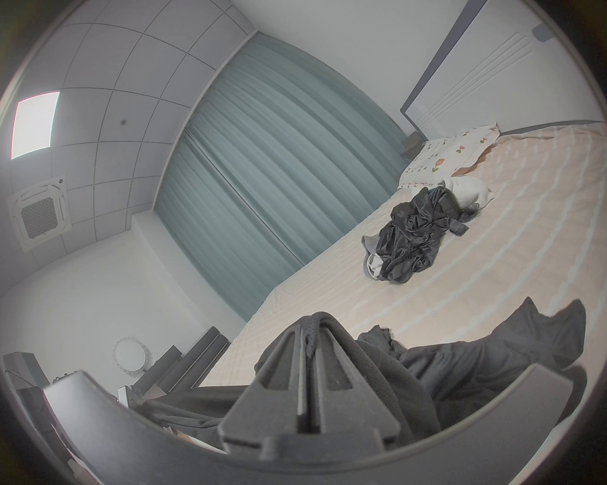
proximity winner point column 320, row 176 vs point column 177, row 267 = Point column 320, row 176
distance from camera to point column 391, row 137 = 1.26 meters
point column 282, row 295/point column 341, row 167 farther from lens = Point column 341, row 167
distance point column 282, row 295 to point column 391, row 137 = 1.72 meters
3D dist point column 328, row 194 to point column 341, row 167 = 0.29 meters
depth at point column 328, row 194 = 1.59 meters
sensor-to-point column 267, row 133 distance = 1.53 meters
